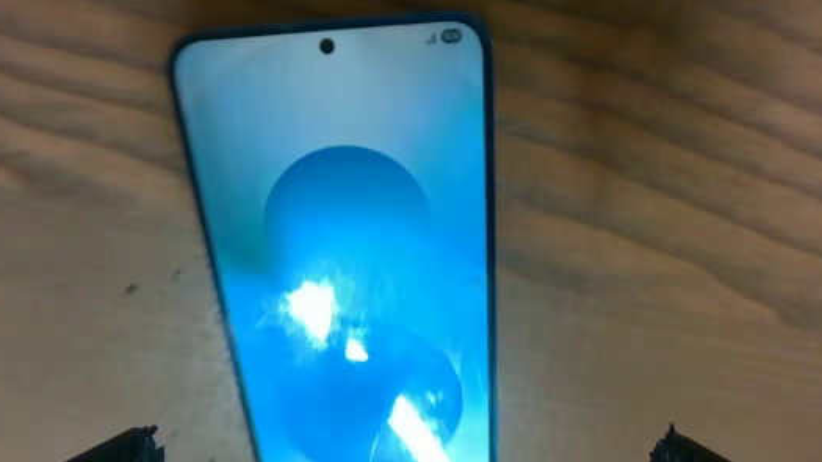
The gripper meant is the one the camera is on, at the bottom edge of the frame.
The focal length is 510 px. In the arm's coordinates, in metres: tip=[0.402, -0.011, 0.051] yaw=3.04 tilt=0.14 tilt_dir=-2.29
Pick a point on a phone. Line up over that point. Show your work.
Phone: at (334, 110)
Where the gripper would land: (391, 339)
Gap right in the image ≈ -0.013 m
Gap up in the image ≈ 0.061 m
Image right, in the arm's axes = (cos(yaw), sin(yaw)) = (cos(3.04), sin(3.04)) = (-0.995, 0.101)
Image up, in the arm's axes = (-sin(yaw), cos(yaw)) = (-0.101, -0.995)
Move = gap right * image right + gap up * image up = -0.013 * (-0.995, 0.101) + 0.061 * (-0.101, -0.995) = (0.007, -0.062) m
Goal = tip + move = (0.402, -0.011) + (0.007, -0.062) = (0.409, -0.073) m
Distance to move = sqrt(0.007^2 + (-0.062)^2) = 0.062 m
Lined up before moving (within 0.02 m)? 0.062 >= 0.02, so no
